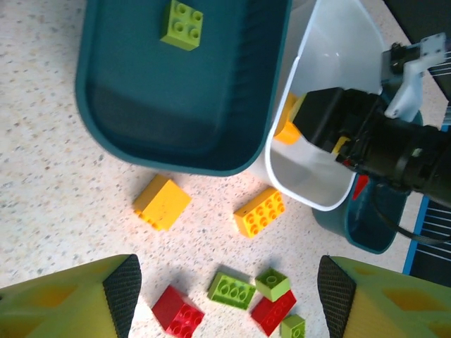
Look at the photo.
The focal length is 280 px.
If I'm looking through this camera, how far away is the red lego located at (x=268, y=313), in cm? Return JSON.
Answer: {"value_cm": 35.7}
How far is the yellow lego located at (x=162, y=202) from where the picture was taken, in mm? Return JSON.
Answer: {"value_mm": 245}
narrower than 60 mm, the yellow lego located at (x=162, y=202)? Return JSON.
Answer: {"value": true}
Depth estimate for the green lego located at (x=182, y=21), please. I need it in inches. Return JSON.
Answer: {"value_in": 9.7}
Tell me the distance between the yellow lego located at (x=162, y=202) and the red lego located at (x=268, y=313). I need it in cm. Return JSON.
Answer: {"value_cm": 22.6}
